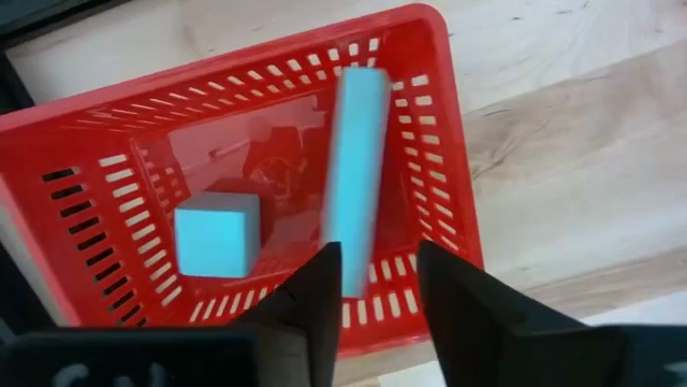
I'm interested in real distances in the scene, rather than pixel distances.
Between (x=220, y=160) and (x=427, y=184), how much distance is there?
9.8 centimetres

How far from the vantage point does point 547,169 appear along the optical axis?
0.170m

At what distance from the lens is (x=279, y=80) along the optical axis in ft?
0.435

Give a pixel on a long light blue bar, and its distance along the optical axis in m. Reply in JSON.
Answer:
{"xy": [360, 161], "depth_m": 0.134}

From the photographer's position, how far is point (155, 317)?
161 mm

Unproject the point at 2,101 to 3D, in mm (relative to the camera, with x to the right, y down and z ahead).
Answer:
(-149, -41, 149)

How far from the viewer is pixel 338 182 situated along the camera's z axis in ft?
0.446

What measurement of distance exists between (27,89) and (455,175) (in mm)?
193

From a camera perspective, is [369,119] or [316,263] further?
[369,119]

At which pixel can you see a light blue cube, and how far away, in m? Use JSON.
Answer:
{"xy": [217, 233], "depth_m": 0.145}

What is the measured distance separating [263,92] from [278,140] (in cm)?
2.5

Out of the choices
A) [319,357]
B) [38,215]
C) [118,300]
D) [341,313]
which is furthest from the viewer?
[118,300]

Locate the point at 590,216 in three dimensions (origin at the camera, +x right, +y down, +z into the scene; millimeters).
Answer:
(125, 10, 177)

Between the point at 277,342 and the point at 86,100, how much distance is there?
0.106 metres

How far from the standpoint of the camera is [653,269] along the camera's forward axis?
18.5 centimetres

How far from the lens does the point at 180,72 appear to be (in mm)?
104

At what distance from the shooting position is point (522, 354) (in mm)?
52

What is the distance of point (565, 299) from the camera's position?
0.190m

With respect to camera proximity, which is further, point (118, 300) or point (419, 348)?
point (419, 348)
